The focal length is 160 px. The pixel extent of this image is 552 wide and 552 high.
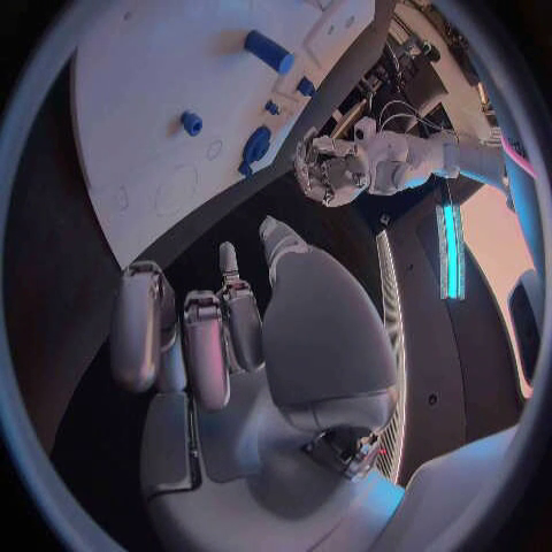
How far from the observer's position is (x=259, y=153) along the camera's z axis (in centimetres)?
23.3

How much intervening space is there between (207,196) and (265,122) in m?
0.135

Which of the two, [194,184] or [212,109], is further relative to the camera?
[194,184]

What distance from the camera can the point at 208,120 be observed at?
0.115 metres

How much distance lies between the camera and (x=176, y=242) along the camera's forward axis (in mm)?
246

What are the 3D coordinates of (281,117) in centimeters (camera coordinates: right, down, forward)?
(1.7, -23.3, 22.9)

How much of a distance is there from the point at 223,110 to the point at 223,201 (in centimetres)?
21.1

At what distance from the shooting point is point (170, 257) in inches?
10.14

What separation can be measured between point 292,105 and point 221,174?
0.171 meters

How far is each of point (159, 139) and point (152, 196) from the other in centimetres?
6.0

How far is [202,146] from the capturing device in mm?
139

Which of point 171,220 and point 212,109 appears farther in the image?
point 171,220

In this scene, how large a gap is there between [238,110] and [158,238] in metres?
0.171

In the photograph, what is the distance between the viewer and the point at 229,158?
0.669 feet

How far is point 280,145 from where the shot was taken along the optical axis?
1.096 feet

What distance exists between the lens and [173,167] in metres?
0.122

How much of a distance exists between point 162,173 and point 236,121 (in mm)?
101

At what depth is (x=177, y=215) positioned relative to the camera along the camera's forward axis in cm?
18.8

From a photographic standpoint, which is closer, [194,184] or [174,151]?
[174,151]

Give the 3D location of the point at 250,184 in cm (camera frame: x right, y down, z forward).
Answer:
(-5.8, -19.7, 38.8)

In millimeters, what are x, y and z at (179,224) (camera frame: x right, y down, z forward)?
(-150, -67, 223)
